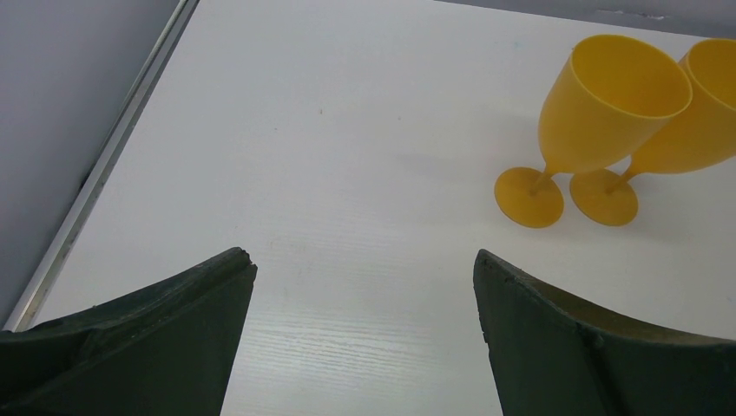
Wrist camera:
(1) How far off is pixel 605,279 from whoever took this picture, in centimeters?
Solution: 36.1
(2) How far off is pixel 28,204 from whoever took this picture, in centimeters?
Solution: 35.9
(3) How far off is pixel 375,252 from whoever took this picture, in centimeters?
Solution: 35.6
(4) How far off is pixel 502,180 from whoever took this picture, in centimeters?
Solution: 40.3
